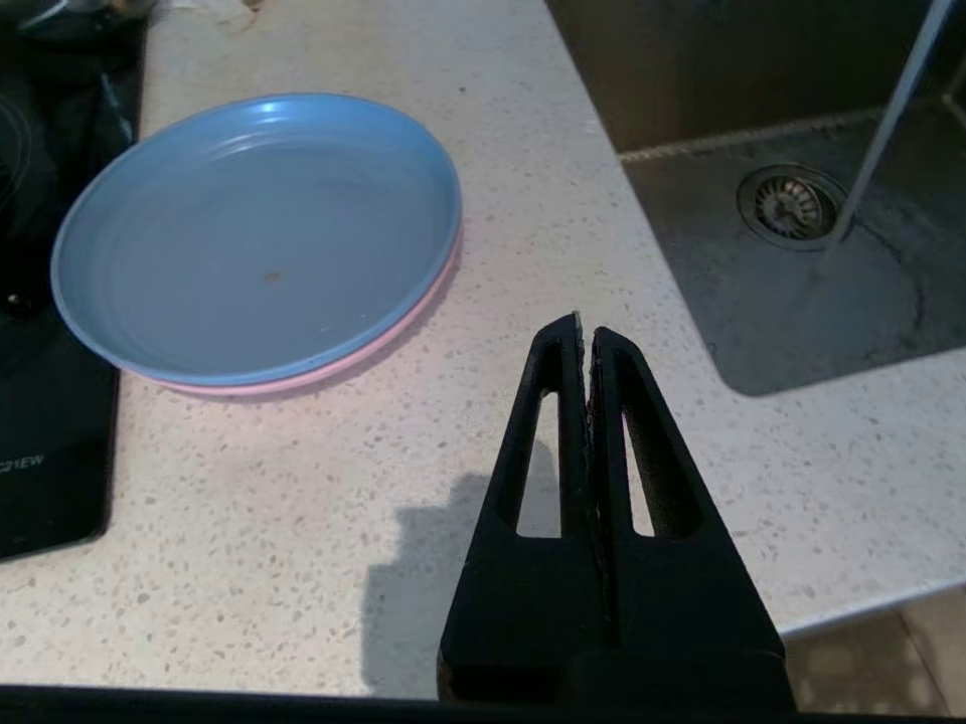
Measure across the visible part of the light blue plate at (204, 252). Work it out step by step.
Physical size ≈ 18.8 cm
Edges: (53, 286), (459, 196)
Size in the image = √((459 − 53)² + (286 − 196)²) = 416 px
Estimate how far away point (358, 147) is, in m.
0.371
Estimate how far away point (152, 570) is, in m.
0.270
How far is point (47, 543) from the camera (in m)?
0.272
